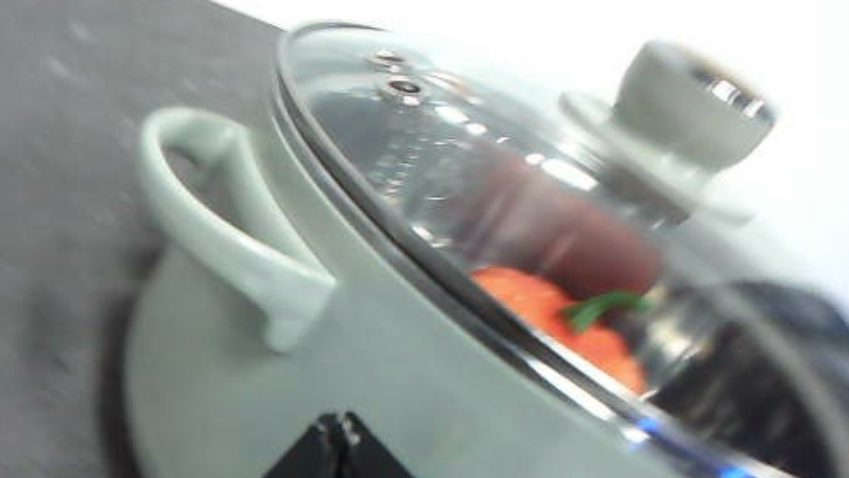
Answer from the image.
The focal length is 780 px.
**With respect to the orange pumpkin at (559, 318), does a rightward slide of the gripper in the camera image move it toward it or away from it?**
toward it

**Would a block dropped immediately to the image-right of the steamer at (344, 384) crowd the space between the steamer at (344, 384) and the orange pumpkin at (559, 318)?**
yes

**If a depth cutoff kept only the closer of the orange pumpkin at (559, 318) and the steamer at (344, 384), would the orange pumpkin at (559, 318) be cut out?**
yes

